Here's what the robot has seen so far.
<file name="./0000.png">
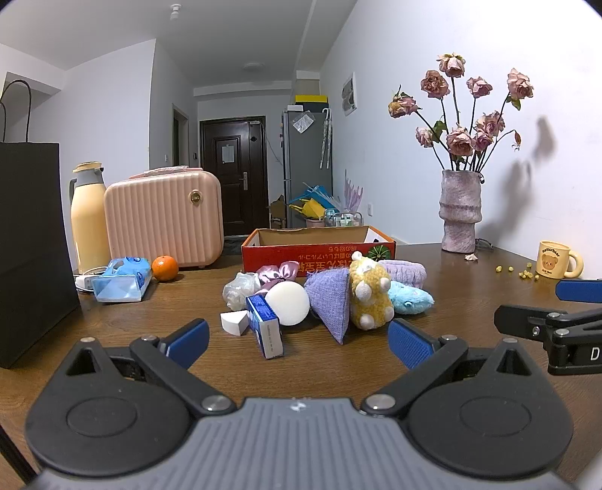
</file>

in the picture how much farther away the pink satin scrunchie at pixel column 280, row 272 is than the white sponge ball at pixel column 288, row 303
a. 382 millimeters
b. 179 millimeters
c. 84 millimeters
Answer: c
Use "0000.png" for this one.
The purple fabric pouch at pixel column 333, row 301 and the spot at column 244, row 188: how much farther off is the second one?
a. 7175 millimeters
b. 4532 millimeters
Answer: b
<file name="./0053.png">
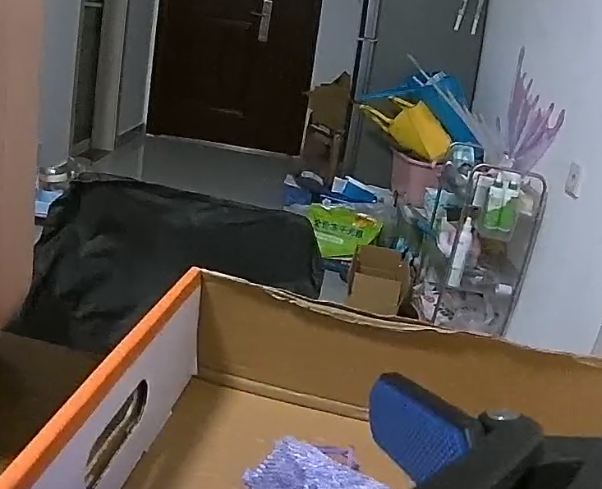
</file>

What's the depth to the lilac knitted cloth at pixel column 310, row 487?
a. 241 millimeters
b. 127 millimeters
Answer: a
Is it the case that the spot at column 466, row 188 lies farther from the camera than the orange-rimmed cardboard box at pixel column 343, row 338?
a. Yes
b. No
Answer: a
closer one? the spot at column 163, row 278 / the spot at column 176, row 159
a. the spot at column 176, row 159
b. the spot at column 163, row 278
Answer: b
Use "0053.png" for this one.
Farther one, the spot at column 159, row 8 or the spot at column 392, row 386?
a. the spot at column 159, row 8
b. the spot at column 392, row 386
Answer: a
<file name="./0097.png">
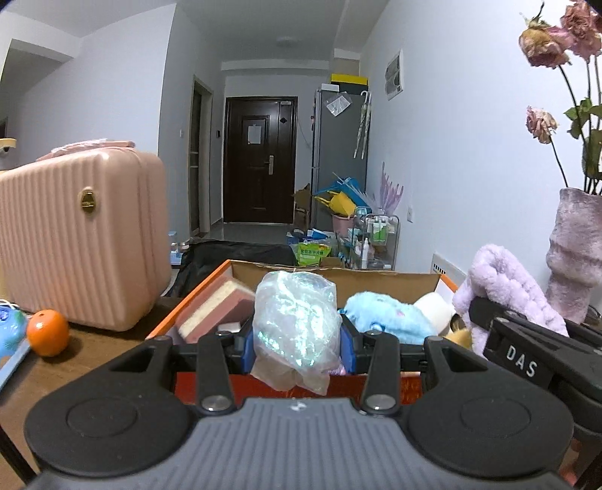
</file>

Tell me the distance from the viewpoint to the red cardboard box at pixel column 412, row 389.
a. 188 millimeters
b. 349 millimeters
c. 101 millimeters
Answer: a
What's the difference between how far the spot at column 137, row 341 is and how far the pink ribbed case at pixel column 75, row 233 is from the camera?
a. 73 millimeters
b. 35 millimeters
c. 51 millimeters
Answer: c
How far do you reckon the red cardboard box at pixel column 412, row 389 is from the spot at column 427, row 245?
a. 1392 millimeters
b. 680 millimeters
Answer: a
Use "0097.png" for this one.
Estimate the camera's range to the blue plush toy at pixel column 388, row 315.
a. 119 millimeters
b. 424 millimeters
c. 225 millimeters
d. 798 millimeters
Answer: c
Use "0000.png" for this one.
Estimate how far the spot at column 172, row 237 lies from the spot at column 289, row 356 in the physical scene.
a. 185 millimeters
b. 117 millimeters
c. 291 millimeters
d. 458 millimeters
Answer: d
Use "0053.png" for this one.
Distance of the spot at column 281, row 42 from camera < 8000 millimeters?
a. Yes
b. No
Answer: a
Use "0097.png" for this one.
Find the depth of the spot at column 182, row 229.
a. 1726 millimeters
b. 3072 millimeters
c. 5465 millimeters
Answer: b
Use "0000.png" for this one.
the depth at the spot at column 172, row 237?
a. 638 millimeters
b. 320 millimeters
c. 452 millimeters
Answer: a
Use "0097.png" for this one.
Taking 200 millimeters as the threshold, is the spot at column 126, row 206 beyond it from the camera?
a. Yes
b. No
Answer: a
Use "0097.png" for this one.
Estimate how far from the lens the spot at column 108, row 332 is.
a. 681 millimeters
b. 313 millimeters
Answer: b
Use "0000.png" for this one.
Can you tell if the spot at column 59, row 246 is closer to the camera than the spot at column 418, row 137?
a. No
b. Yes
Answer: b
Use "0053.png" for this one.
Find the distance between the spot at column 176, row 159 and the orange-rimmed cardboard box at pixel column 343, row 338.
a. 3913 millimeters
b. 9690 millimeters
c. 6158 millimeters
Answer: a
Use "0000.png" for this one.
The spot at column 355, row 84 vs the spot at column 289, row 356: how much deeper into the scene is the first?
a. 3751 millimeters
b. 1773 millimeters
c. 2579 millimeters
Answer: b
